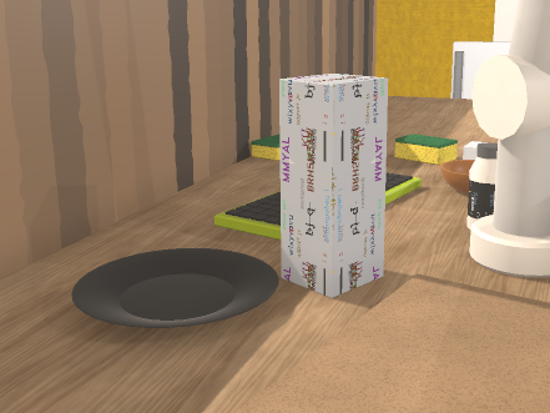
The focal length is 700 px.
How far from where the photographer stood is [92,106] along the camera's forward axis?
2.622 ft

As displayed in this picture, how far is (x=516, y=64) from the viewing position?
24.50 inches

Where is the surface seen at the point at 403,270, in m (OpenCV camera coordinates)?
(0.127, 0.063, 0.692)

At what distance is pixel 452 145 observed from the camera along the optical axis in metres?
1.15

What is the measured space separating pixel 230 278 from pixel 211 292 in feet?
0.10

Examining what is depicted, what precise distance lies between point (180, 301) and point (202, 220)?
25.0cm

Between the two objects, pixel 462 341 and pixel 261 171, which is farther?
pixel 261 171

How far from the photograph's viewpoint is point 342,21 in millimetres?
1649

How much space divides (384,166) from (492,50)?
1.73 metres

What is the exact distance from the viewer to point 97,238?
799 millimetres

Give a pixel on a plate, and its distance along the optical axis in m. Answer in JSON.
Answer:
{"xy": [175, 287], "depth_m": 0.649}

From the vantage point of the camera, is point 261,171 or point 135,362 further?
point 261,171

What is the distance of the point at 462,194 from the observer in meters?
0.96

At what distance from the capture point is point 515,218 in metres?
0.68

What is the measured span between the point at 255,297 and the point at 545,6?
36.2 cm

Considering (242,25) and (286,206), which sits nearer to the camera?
(286,206)

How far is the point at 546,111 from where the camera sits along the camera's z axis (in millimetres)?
629

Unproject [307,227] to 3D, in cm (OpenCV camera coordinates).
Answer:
(2.9, 1.9, 63.4)
